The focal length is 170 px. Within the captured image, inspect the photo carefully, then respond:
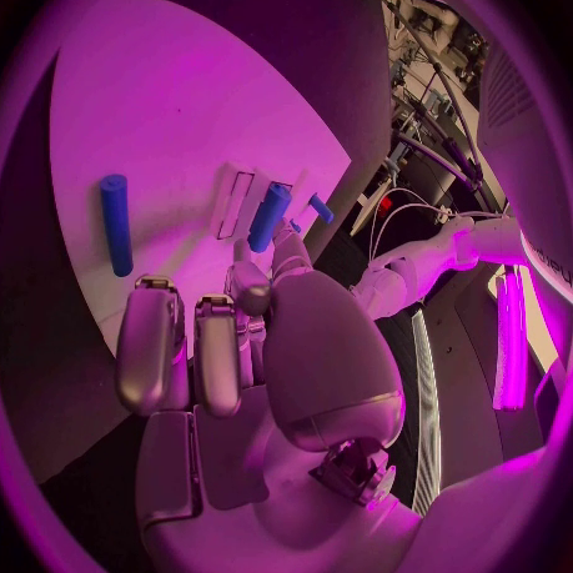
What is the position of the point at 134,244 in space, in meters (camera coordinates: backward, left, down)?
(-0.084, 0.103, -0.023)

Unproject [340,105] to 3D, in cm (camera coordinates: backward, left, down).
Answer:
(-15.3, -6.8, -17.6)

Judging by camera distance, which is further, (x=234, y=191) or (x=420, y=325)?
(x=420, y=325)

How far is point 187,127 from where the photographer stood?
0.069 meters

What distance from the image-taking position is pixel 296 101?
0.361ft

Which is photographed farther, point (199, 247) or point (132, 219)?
point (199, 247)

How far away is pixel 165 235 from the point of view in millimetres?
103

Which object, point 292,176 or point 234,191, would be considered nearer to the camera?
point 234,191

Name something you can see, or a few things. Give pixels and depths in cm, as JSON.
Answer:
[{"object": "blue peg", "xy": [267, 216], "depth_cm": 15.3}]

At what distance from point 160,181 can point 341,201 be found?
47.5 cm

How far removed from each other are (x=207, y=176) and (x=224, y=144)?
22 millimetres

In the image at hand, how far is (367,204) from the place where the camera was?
137.1 centimetres

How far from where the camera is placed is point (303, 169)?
188 mm

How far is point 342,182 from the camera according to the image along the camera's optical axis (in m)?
0.351

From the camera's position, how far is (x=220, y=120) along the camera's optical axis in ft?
0.263

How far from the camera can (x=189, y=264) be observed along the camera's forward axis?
0.476 ft

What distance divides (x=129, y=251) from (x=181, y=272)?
75 mm

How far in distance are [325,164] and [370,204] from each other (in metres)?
1.430
